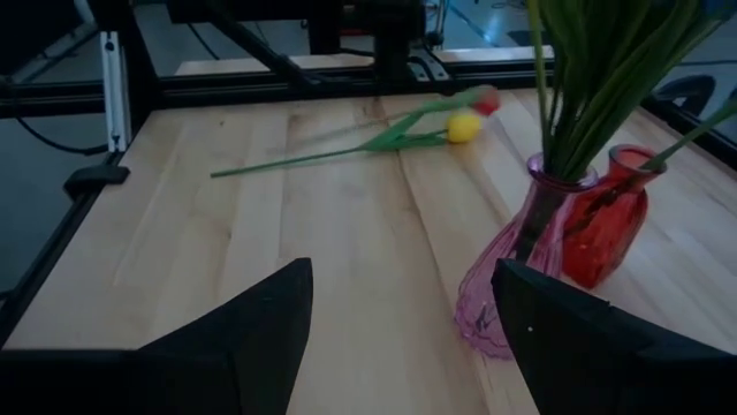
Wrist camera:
Question: If we only count the gripper's forward direction, how far is the pink vase at pixel [527, 241] from the fingertips?
Answer: 100 millimeters

Question: Give me the range from the camera to the red vase at pixel [605, 220].
Answer: 279 millimeters

Question: What's the sideways correction so the jaws line up with the pink vase at pixel [527, 241]?
Answer: 80 millimeters to the right

Question: On which side, left or right, of the fingers is the red vase at pixel [605, 220]?
Answer: right

